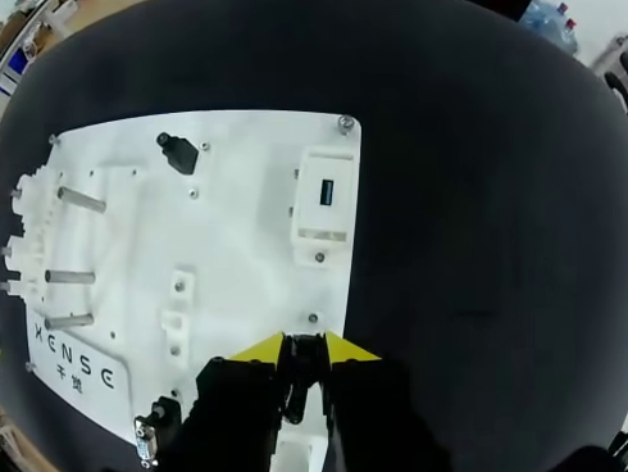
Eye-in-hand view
> depth from camera for the point at [485, 217]
142 mm
> Tell me which of the point at [135, 112] and the point at [244, 359] is more distant from the lens.
the point at [135, 112]
> How far away from the viewer does the point at [442, 240] sit?
142 mm
> How far does the point at [337, 275] lie from the point of view of this shot?
134 mm
> Less than 60 mm from the camera: is that where the point at [146, 408] is? (yes/no)
no
> So how far away from us is the point at [387, 193] in this picture?
147 mm
